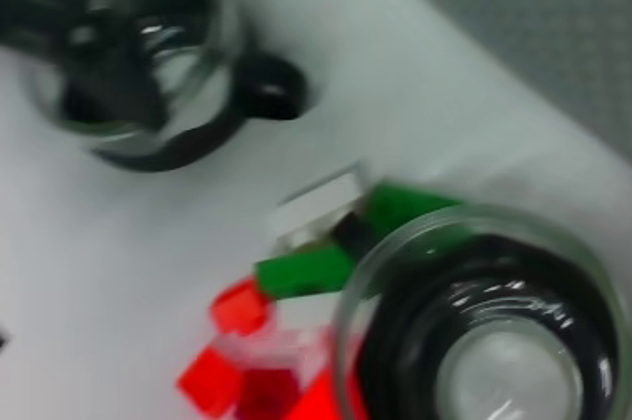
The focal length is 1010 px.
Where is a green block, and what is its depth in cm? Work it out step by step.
Position in the image: (322, 269)
Opposite edges: (300, 252), (308, 293)
Apparent size = √((308 - 300)² + (293 - 252)²) = 42 px
Actual size ≈ 1.3 cm
Depth = focal length · actual size / apparent size = 1010 · 1.3 / 42 = 31.3 cm
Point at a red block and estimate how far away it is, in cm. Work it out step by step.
Position in the image: (212, 380)
Opposite edges: (193, 363), (232, 402)
Apparent size = √((232 - 193)² + (402 - 363)²) = 55 px
Actual size ≈ 1.7 cm
Depth = focal length · actual size / apparent size = 1010 · 1.7 / 55 = 31.2 cm
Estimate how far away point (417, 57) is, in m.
0.34
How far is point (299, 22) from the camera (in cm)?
36.7
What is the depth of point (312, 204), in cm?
31.9
